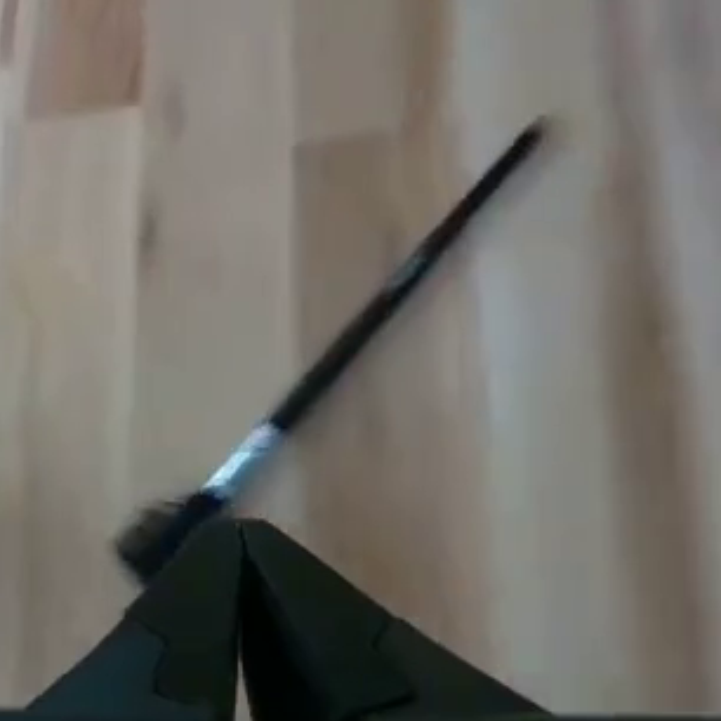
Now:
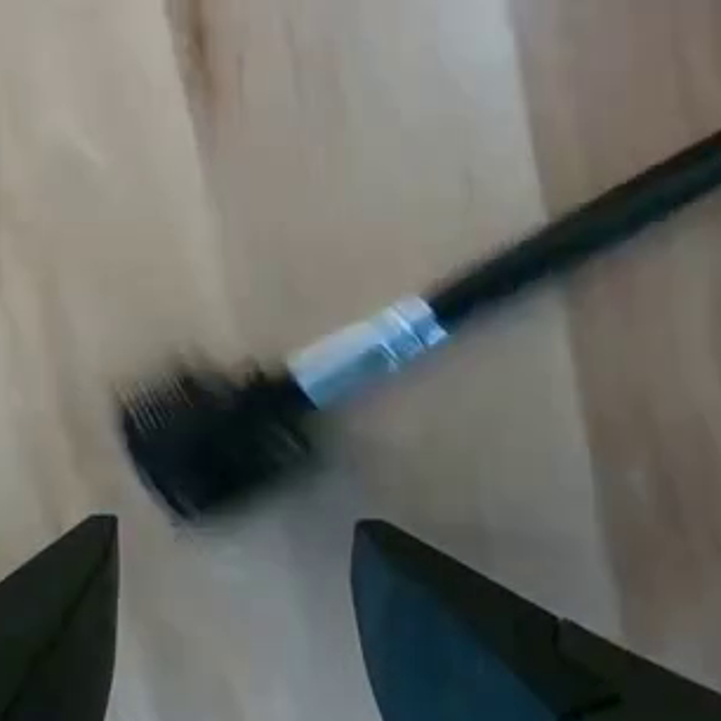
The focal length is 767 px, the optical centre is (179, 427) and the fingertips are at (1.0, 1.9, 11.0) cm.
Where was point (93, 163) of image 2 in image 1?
[82, 289]
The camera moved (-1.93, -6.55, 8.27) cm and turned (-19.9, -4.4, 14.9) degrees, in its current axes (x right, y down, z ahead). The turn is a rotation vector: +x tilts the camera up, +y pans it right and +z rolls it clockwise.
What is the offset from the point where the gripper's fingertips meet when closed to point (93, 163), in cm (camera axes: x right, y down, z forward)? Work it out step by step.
Match in image 1: (82, 289)
Lens distortion: small
With the camera's turn undone = (82, 289) rotated by (19.9, 4.4, -14.9) degrees = (59, 16)
Disparity in y = 16 − 163 = -147 px
Pixels from centre = 16 − 427 = -411 px
Depth = (focal length × move down − pixels from centre × move ahead) / disparity = (767 × (-6.55) − (-411) × 8.27) / (-147) = (-5023.85 − (-3398.97)) / (-147) = -1624.88 / (-147) = 11.1 cm
Right of the camera = (x − centre x) × depth / focal length = (93 − 179) × 11.1 / 767 = -1.2 cm
Down from the camera = (y − centre y) × depth / focal length = (163 − 427) × 11.1 / 767 = -3.8 cm
From the fingertips = (right, down, depth) − fingertips = (-1.2, -3.8, 11.1) − (1.0, 1.9, 11.0) = (-2.2, -5.7, 0.1) cm
Between the fingers? no
